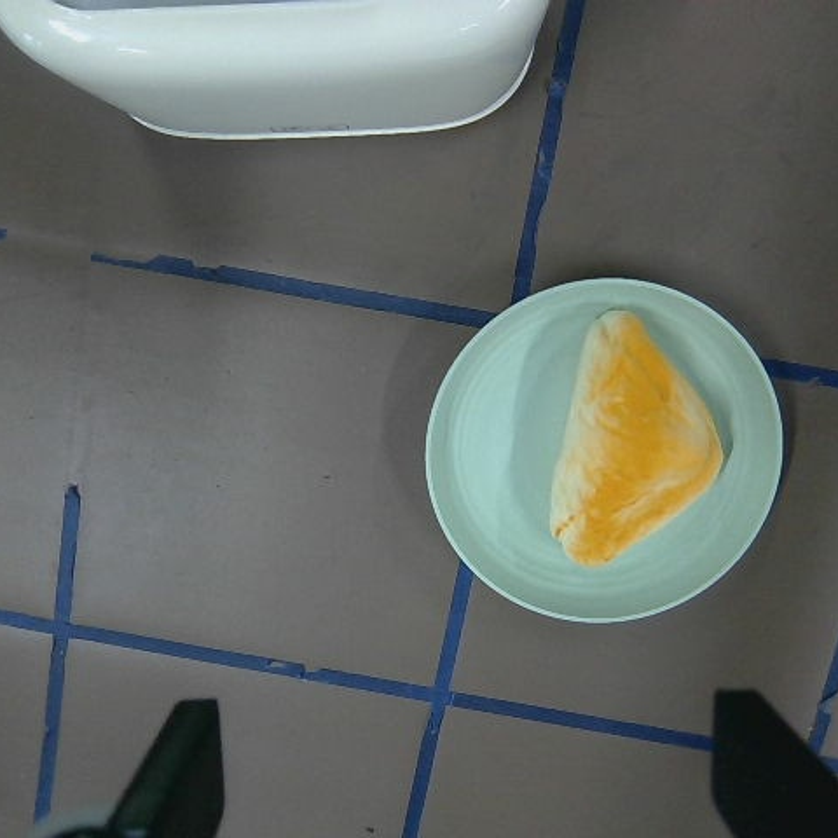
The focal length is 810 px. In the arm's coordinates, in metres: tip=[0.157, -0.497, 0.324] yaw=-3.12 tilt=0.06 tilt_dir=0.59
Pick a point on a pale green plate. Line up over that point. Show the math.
Pale green plate: at (500, 409)
Spot straight below the gripper: (452, 451)
Offset right in the picture ~ 0.028 m
Offset up in the picture ~ 0.023 m
Picture right, in the arm's axes = (cos(yaw), sin(yaw)) = (cos(-3.12), sin(-3.12)) = (-1.000, -0.022)
Picture up, in the arm's axes = (-sin(yaw), cos(yaw)) = (0.022, -1.000)
Move = offset right * picture right + offset up * picture up = 0.028 * (-1.000, -0.022) + 0.023 * (0.022, -1.000) = (-0.027, -0.024) m
Goal = tip + move = (0.157, -0.497) + (-0.027, -0.024) = (0.130, -0.521) m
Length of the move = sqrt((-0.027)**2 + (-0.024)**2) = 0.036 m
Lined up already (within 0.02 m)? 0.036 >= 0.02, so no
